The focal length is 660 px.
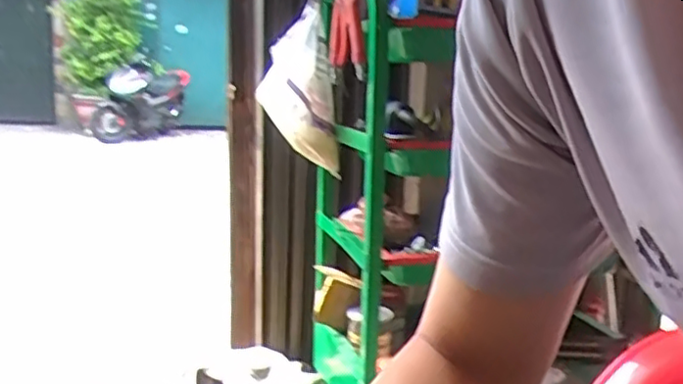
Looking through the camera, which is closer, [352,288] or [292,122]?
[292,122]

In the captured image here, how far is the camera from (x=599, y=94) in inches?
9.98

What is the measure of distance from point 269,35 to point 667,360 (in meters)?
0.97

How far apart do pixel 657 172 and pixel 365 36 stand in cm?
80.8

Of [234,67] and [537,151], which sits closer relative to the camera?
[537,151]

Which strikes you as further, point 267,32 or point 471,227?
point 267,32

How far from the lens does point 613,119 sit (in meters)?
0.25

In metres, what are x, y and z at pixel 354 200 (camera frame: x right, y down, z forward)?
(0.026, 0.017, 1.375)

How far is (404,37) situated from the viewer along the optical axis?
1044mm

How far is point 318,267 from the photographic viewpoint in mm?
1360

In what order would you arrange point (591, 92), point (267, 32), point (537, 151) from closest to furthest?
1. point (591, 92)
2. point (537, 151)
3. point (267, 32)

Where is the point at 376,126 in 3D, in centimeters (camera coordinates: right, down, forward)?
(5.4, -9.9, 101.0)

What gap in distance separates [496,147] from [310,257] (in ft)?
3.78

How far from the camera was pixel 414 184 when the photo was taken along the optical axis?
142.4cm

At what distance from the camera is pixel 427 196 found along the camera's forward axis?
55.20 inches

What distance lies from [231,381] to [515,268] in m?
1.01

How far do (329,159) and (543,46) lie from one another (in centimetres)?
93.6

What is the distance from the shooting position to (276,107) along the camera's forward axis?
115.8 cm

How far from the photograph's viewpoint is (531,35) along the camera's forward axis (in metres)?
0.28

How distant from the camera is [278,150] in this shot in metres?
1.40

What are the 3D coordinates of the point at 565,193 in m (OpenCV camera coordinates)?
(0.109, 0.001, 0.323)

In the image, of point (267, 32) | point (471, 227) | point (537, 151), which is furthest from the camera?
point (267, 32)

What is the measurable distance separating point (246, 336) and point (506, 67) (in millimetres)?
1274
